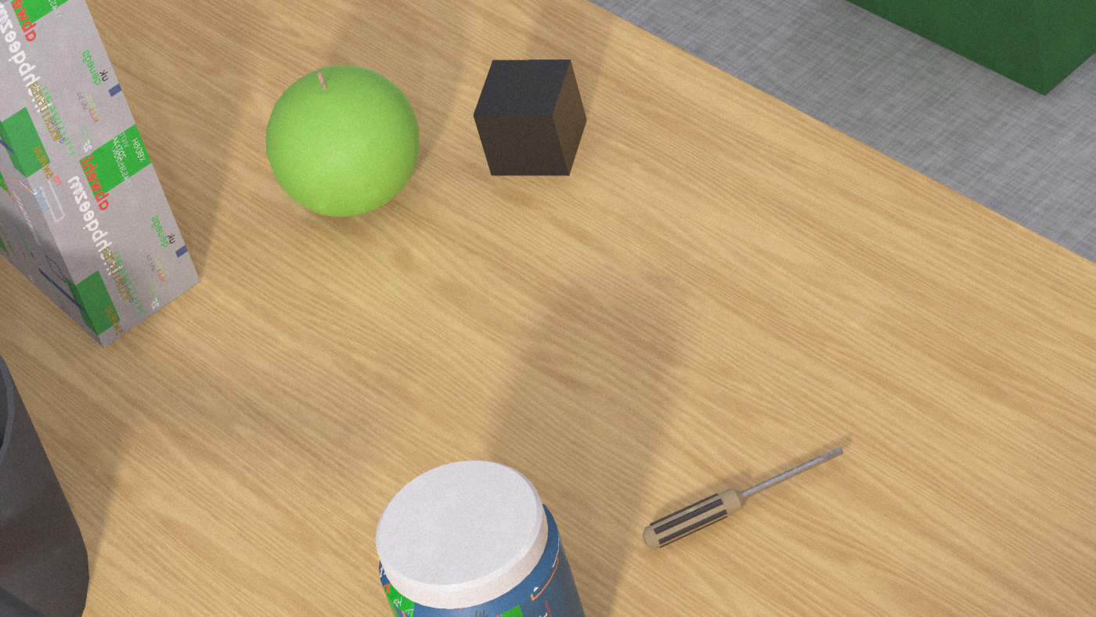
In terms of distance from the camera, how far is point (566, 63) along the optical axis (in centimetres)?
152.0

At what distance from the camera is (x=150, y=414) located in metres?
1.463

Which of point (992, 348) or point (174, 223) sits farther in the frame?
point (174, 223)

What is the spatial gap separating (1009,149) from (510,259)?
1.028 metres

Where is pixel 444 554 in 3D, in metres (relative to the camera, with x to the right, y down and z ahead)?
(-0.043, 0.102, 1.222)

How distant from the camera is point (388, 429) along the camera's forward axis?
1.421 metres

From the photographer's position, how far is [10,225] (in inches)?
59.47

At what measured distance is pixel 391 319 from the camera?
1475 millimetres

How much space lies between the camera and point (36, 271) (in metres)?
1.525

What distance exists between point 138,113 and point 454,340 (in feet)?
0.922

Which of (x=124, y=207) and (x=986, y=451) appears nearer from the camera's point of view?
(x=986, y=451)

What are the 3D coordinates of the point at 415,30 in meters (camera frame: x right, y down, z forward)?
(-0.073, -0.153, 1.633)

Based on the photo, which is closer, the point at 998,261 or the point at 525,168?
the point at 998,261

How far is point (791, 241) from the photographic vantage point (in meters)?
1.454

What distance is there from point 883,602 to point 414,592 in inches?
8.32

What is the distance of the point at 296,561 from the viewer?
1.374m

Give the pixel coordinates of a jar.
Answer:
(474, 547)

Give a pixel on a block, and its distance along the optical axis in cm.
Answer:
(530,117), 149.8 cm

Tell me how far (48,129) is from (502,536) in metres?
0.343
